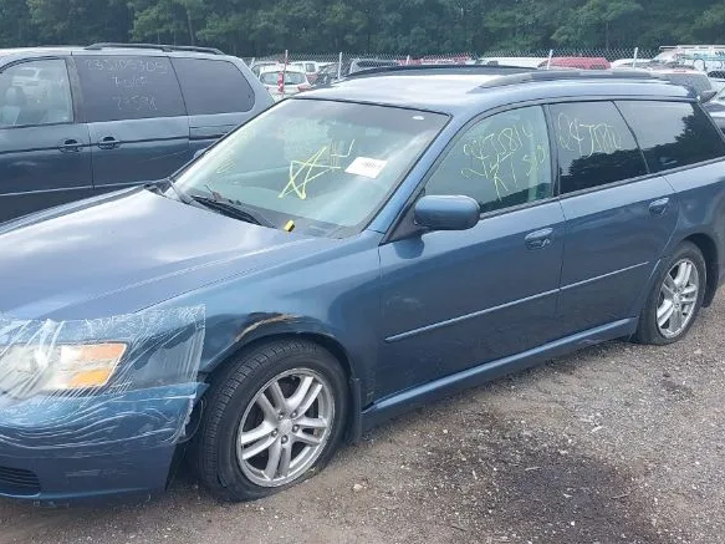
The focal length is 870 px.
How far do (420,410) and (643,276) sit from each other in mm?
1621

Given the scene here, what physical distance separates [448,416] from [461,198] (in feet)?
4.01

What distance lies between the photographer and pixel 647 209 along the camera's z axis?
5013mm

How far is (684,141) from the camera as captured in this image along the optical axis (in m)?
5.49

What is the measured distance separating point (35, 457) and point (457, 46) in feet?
154

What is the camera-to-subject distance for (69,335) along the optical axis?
304 cm

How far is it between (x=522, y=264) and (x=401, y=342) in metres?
0.85

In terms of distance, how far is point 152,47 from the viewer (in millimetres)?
8015

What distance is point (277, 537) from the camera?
329 cm

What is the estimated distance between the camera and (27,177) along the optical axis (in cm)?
709

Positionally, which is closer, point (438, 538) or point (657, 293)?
point (438, 538)

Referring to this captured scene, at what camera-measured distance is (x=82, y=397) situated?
296 centimetres

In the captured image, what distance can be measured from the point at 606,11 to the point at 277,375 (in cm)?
4303

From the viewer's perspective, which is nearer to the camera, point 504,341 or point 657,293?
point 504,341

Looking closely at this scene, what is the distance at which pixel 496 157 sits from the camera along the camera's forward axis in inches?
171

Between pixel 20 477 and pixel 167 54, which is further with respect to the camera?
pixel 167 54

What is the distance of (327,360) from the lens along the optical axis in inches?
140

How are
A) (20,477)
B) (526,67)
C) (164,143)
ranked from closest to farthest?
(20,477) → (526,67) → (164,143)

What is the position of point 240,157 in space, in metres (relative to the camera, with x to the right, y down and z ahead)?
(-0.63, -0.59, 4.53)

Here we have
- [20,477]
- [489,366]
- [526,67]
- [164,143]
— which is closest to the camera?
[20,477]

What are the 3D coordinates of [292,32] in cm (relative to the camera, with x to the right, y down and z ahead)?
(-413, -1408, 5185)

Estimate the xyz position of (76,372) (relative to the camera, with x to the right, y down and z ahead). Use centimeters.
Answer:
(-100, 35, 299)

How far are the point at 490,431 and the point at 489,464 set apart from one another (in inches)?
13.4
